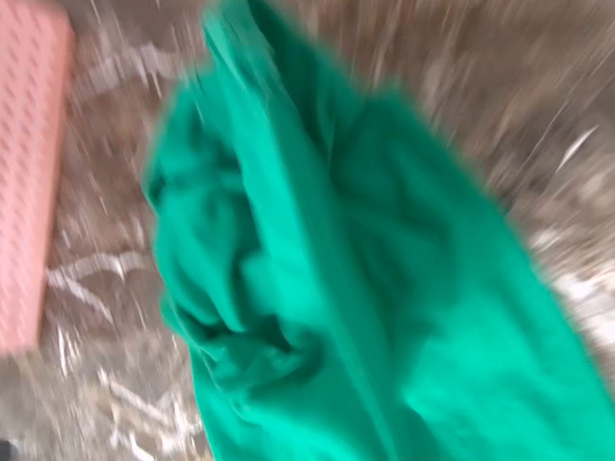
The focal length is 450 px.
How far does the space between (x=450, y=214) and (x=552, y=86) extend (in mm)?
82

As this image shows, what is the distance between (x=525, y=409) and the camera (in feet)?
0.718

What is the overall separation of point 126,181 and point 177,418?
20.1 centimetres

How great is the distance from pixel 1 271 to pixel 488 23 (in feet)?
1.594

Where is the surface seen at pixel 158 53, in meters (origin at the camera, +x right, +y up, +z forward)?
(-0.117, 0.136, 0.429)

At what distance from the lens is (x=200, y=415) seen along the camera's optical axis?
1.196 feet

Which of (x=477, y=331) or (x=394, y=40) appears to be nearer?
(x=477, y=331)

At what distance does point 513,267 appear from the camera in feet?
0.742

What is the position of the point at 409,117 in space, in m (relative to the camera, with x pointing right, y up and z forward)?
(0.062, 0.062, 0.267)

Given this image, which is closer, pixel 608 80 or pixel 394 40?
pixel 608 80

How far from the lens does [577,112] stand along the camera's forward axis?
21.3 centimetres

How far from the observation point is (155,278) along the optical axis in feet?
1.396

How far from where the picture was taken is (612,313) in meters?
0.196

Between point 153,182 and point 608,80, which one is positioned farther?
point 153,182

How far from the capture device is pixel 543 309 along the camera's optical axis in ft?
0.707

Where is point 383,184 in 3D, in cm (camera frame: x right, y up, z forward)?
(4.7, 2.5, 26.8)

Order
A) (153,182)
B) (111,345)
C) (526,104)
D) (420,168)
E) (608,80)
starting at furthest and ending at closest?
(111,345), (153,182), (420,168), (526,104), (608,80)

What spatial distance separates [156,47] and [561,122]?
1.119 ft

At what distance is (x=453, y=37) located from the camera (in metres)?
0.259

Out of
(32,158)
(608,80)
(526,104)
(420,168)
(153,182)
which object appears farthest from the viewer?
(32,158)

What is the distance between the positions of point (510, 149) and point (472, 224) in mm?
44

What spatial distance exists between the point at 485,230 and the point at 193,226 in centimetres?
17.7

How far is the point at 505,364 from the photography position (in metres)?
0.226
